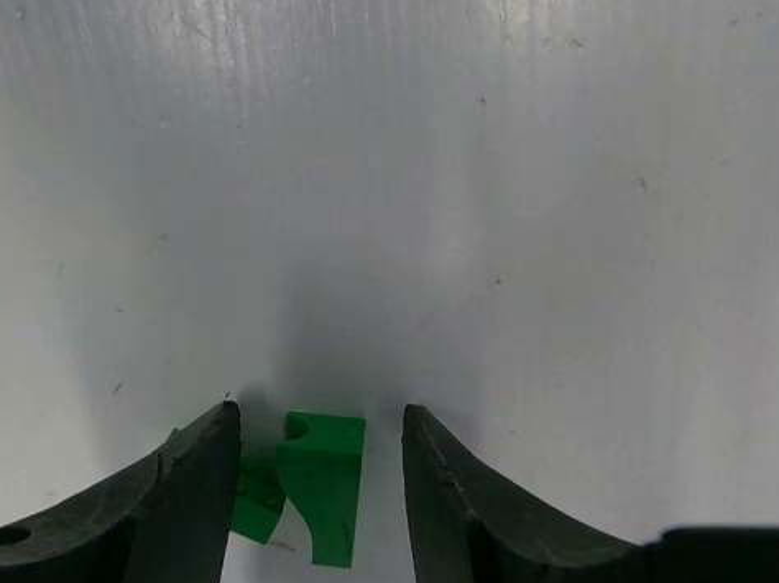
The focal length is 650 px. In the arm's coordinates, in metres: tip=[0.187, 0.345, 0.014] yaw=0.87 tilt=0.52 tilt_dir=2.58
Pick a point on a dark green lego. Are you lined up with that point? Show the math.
Dark green lego: at (324, 488)
Going straight down, the gripper lands at: (319, 415)
Offset right in the image: about 0.003 m
Offset up in the image: about -0.012 m
Image right, in the arm's axes = (cos(yaw), sin(yaw)) = (cos(0.87), sin(0.87)) = (0.645, 0.764)
Image up, in the arm's axes = (-sin(yaw), cos(yaw)) = (-0.764, 0.645)
Move = offset right * image right + offset up * image up = 0.003 * (0.645, 0.764) + (-0.012) * (-0.764, 0.645) = (0.011, -0.005) m
Goal = tip + move = (0.187, 0.345) + (0.011, -0.005) = (0.198, 0.340) m
Distance to move = sqrt(0.011^2 + (-0.005)^2) = 0.012 m
Lined up (within 0.02 m)? 0.012 < 0.02, so yes
